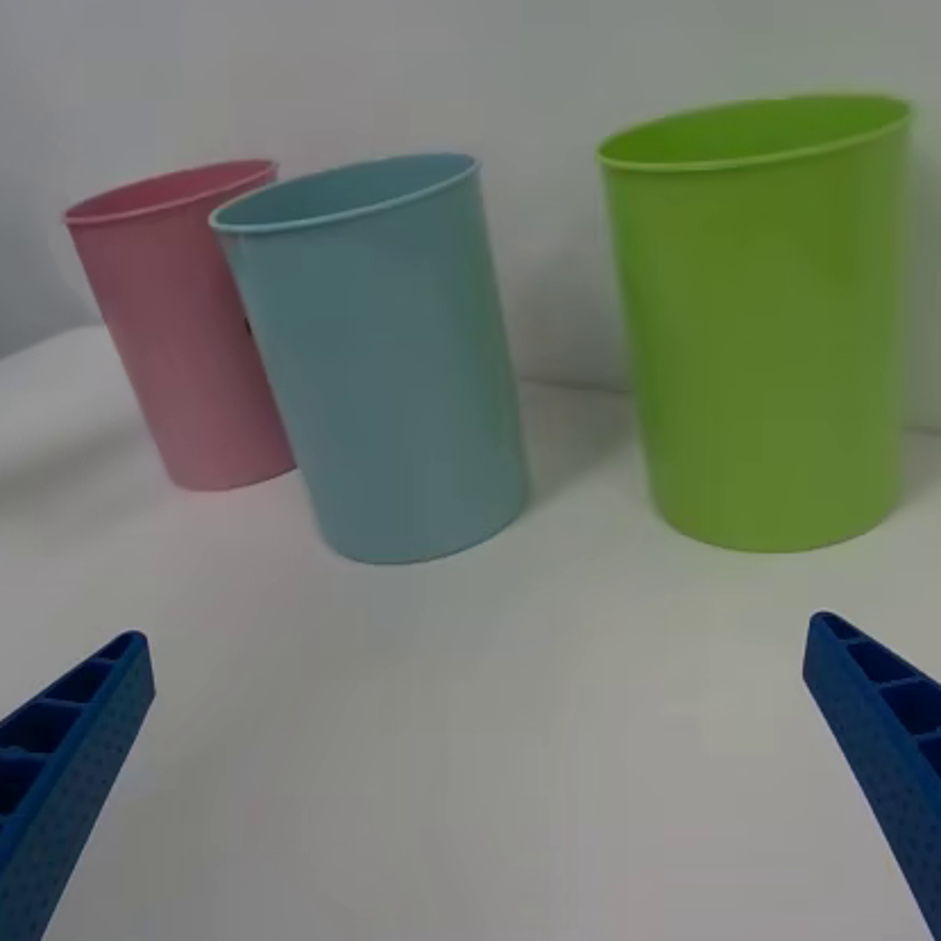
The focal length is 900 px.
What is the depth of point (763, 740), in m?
0.380
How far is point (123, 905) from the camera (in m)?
0.377
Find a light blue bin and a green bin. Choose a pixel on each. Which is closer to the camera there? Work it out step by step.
Light blue bin: at (382, 357), depth ≈ 48.8 cm
Green bin: at (767, 325), depth ≈ 41.6 cm
Comparison: 41.6 < 48.8
Answer: green bin
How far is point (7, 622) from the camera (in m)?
0.580
